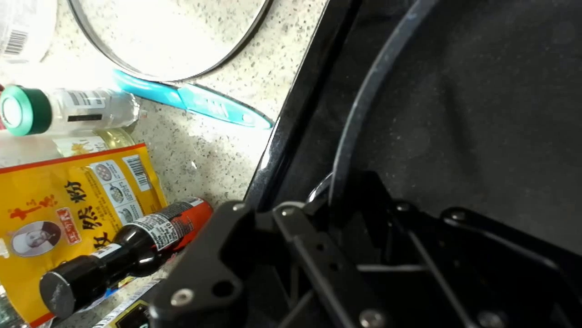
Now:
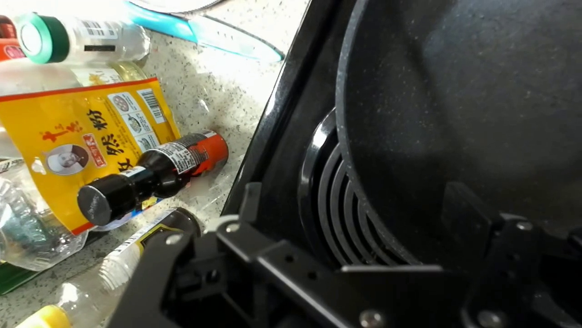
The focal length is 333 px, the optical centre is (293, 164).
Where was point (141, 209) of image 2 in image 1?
[117, 288]
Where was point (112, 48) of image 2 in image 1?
[99, 117]
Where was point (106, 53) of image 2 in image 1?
[92, 122]
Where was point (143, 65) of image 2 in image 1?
[132, 131]
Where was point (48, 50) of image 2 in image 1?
[28, 122]
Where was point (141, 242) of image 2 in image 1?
[116, 324]
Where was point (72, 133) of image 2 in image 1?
[46, 208]
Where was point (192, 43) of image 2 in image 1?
[181, 110]
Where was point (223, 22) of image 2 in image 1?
[212, 90]
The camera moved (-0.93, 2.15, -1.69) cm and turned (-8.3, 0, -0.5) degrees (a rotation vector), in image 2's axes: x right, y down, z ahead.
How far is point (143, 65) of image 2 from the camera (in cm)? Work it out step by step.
Same point in image 1: (132, 131)
Lens distortion: small
Without the rotation = (132, 131) rotated by (8.3, 0, 0.5) degrees = (128, 80)
Disparity in x = 128 − 143 = -15 px
Pixels from centre = 128 − 293 = -165 px
Depth = (focal length × move right − pixels from centre × move ahead) ÷ disparity = (333 × (-0.93) − (-165) × (-1.69)) ÷ (-15) = (-309.69 − 278.85) ÷ (-15) = -588.54 ÷ (-15) = 39.2 cm
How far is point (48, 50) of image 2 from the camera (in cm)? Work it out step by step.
Same point in image 1: (28, 122)
Lens distortion: small
Without the rotation = (28, 122) rotated by (8.3, 0, 0.5) degrees = (21, 69)
Disparity in x = 21 − 48 = -27 px
Pixels from centre = 21 − 293 = -272 px
Depth = (focal length × move right − pixels from centre × move ahead) ÷ disparity = (333 × (-0.93) − (-272) × (-1.69)) ÷ (-27) = (-309.69 − 459.68) ÷ (-27) = -769.37 ÷ (-27) = 28.5 cm
